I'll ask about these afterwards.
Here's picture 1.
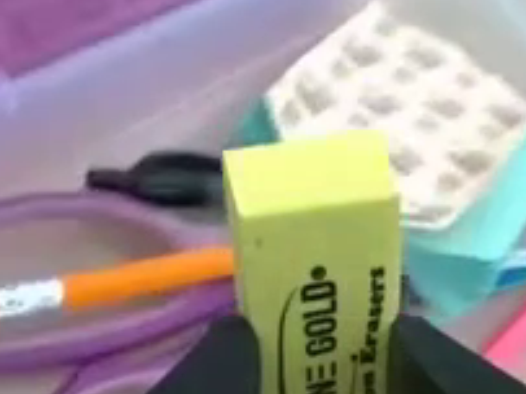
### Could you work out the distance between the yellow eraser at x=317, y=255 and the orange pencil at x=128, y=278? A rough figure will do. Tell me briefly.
4 inches or so.

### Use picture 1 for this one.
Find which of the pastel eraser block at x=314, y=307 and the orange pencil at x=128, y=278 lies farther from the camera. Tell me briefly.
That's the orange pencil.

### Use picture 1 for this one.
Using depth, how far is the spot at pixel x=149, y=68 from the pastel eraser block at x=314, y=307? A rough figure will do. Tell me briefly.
Close to 5 inches.

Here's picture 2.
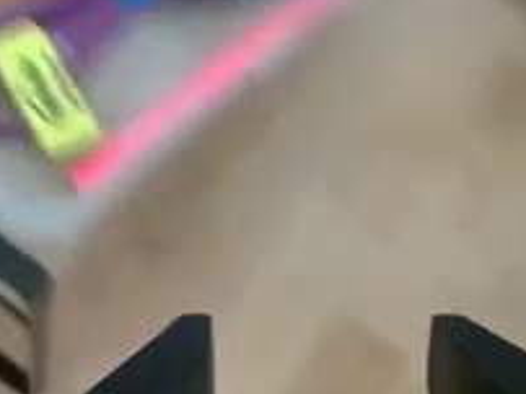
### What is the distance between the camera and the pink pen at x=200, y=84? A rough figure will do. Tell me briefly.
That's 12 inches.

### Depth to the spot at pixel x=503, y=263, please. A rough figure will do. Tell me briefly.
The depth is 19 inches.

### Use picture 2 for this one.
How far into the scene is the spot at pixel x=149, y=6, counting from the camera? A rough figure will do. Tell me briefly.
Around 13 inches.

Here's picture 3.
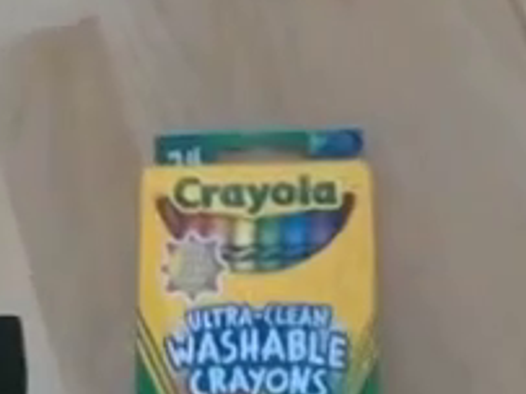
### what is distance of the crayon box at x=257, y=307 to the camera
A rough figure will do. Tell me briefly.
The camera is 10 inches from the crayon box at x=257, y=307.

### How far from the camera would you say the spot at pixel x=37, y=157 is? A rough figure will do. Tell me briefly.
It's 12 inches away.

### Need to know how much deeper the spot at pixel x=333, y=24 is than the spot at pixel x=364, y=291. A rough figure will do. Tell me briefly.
Looks like 2 inches.

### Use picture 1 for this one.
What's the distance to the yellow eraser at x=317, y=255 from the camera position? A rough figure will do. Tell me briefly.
Around 4 inches.

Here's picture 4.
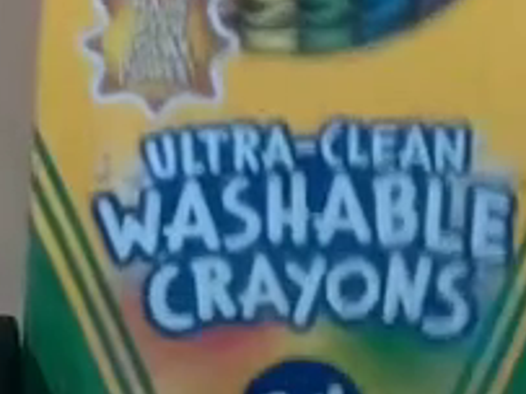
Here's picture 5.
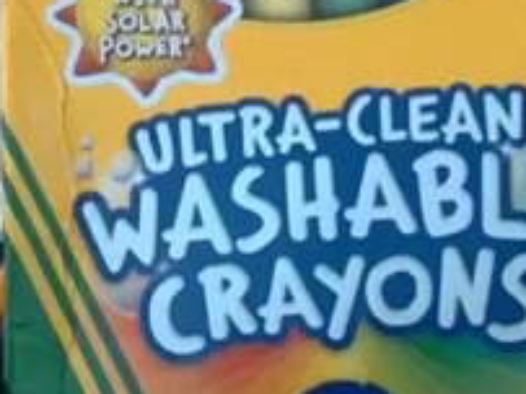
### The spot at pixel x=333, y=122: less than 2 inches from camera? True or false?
False

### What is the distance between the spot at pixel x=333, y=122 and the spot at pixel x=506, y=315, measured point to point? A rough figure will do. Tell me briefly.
Approximately 1 inch.

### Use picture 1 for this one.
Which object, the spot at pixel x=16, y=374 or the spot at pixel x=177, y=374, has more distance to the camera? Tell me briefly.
The spot at pixel x=16, y=374 lies farther out.

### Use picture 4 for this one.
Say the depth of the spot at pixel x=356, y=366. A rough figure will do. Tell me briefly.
Depth: 4 inches.

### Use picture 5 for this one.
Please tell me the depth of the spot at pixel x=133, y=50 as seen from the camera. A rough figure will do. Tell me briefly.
Roughly 4 inches from the viewpoint.

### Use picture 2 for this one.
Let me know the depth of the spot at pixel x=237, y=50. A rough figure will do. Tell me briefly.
Maybe 12 inches.

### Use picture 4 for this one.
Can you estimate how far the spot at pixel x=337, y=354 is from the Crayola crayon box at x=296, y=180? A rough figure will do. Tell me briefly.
approx 1 inch

